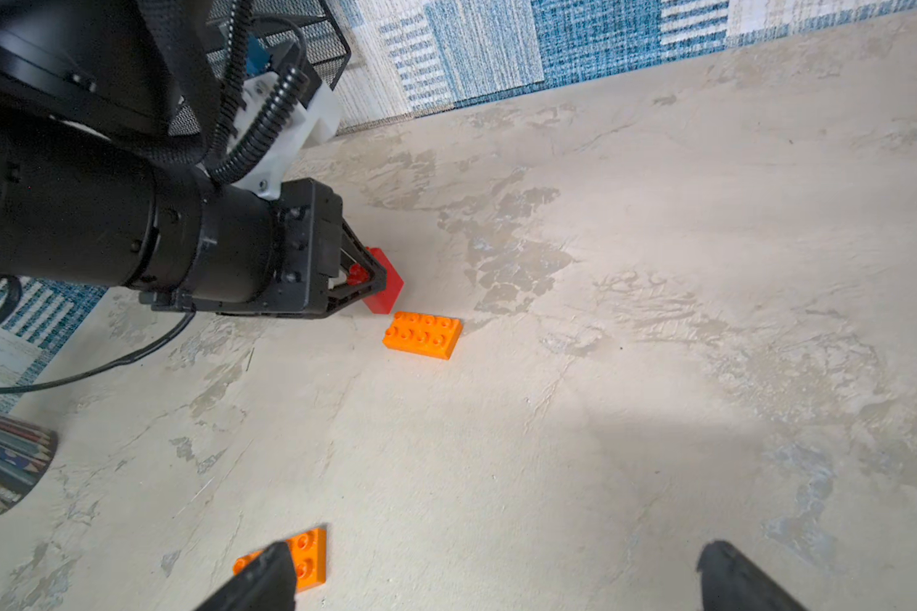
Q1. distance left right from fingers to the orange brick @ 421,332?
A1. Left: 6.7 cm

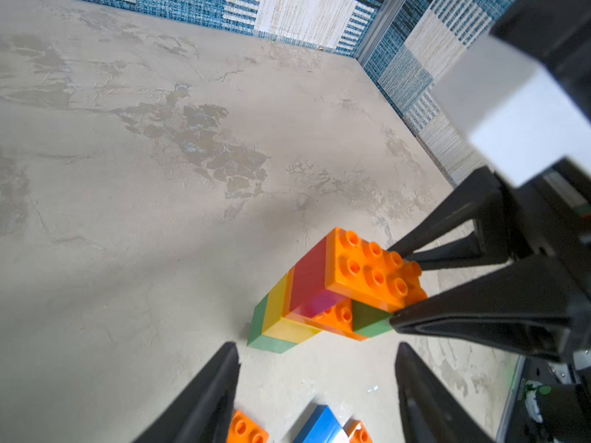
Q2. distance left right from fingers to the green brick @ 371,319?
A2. Right: 3.2 cm

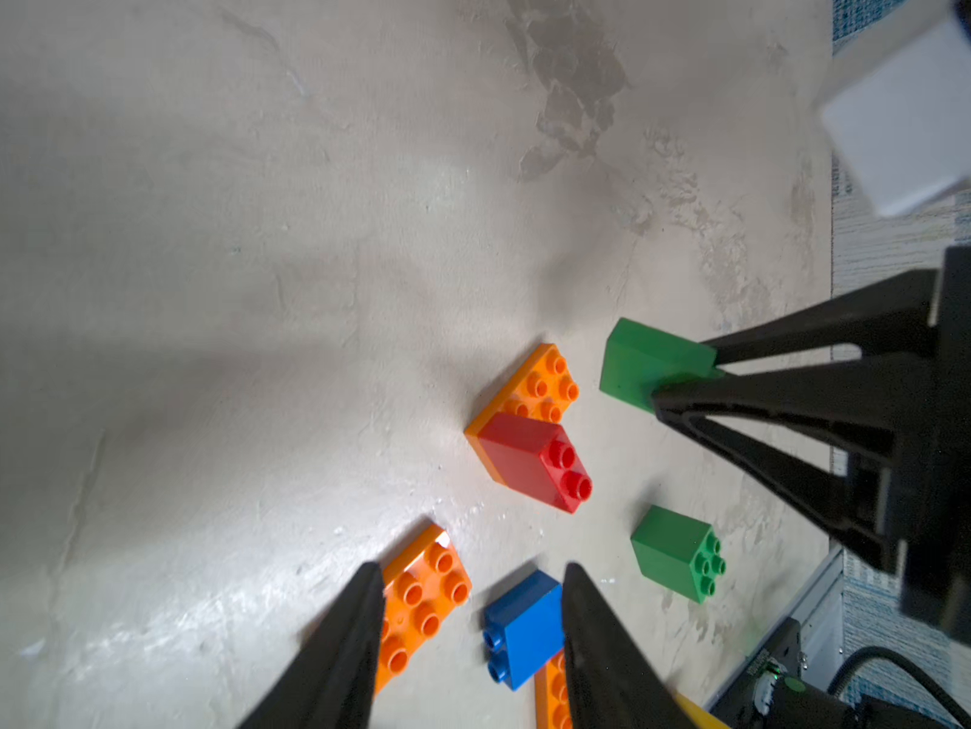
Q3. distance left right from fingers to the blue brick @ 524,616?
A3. Right: 2.2 cm

